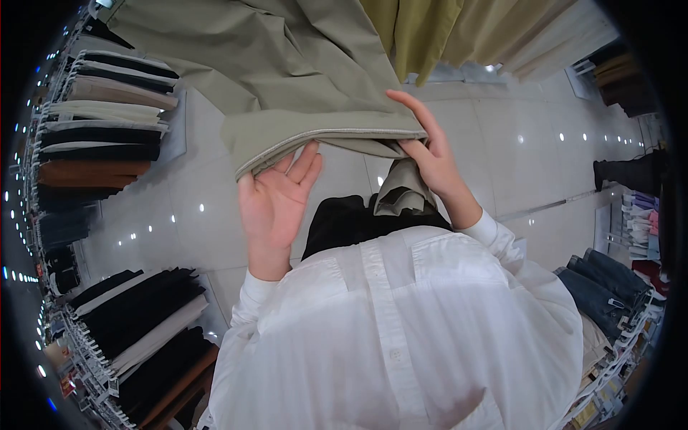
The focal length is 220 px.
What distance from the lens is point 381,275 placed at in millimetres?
204

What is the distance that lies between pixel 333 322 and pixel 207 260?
6.303 feet

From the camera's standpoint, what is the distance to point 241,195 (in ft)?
0.695

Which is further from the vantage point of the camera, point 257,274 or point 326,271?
point 257,274

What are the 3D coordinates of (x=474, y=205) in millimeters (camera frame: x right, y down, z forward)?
(178, -24, 255)

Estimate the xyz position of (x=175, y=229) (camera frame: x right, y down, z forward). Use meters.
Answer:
(-1.642, 0.061, 1.739)

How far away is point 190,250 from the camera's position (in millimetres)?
1777

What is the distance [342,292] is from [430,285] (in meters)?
0.077

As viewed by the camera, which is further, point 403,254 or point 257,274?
point 257,274

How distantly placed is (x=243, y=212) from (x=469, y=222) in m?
0.283

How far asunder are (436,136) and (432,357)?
0.701 feet

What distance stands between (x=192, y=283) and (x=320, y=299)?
5.639 ft

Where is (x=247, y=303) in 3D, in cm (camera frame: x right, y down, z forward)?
(-14.1, 12.1, 29.6)

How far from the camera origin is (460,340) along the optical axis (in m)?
0.133

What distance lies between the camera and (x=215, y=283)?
1647 millimetres

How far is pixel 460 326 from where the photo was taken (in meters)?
0.141

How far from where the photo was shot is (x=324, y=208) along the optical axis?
784 mm

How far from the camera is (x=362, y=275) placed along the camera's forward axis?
0.201 m

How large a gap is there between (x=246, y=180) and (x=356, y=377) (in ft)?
0.683

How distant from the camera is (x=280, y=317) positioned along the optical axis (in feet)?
0.621
